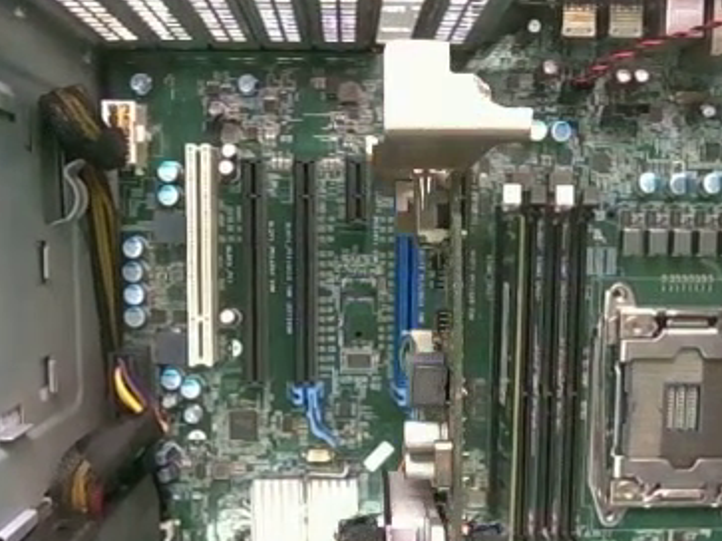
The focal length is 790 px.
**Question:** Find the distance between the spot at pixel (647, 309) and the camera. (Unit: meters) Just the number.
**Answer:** 0.316

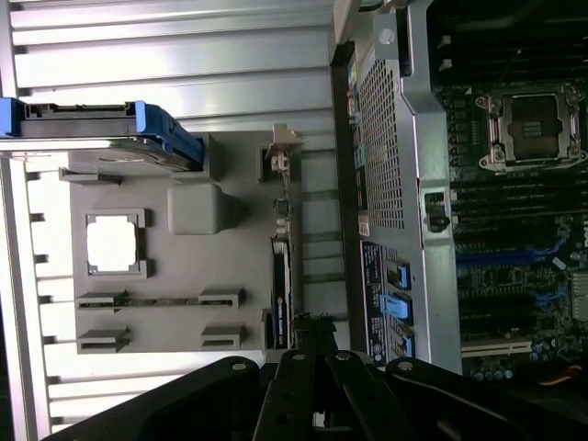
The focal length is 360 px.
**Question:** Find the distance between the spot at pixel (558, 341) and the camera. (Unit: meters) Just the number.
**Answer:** 0.336

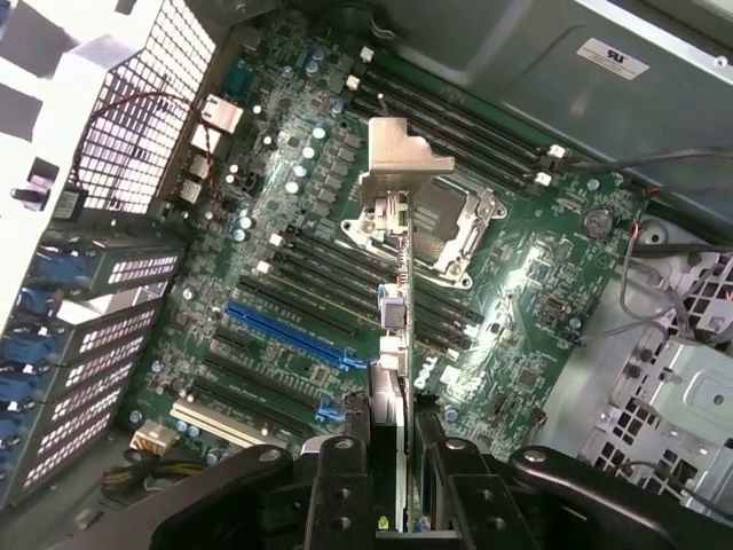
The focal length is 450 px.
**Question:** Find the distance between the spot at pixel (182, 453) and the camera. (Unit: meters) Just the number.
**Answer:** 0.330

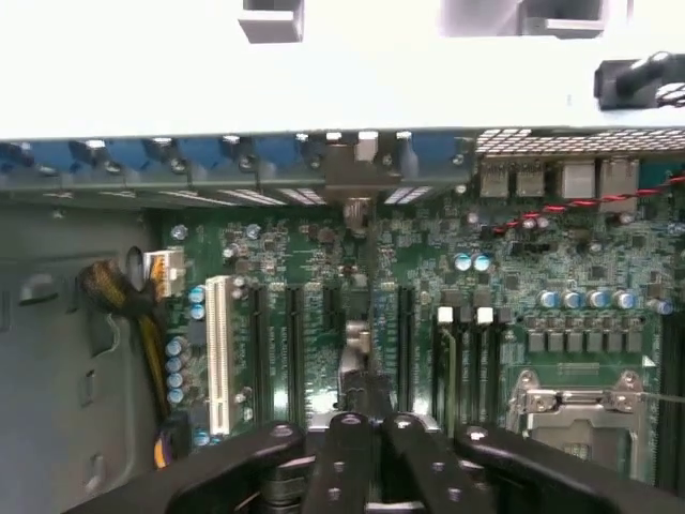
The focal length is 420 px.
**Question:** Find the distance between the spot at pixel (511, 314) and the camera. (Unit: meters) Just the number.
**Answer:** 0.213

